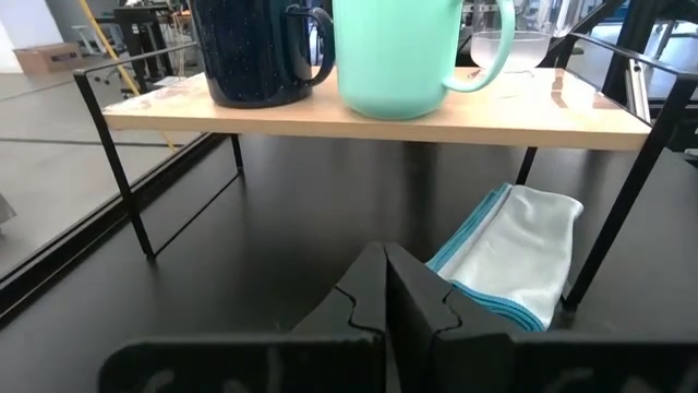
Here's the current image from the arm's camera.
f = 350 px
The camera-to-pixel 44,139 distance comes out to 292.1 centimeters.
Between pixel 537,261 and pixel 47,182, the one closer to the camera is pixel 537,261.
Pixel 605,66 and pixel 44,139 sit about 380.8 centimeters from each other.
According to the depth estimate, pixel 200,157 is 56.0 centimeters from the camera.
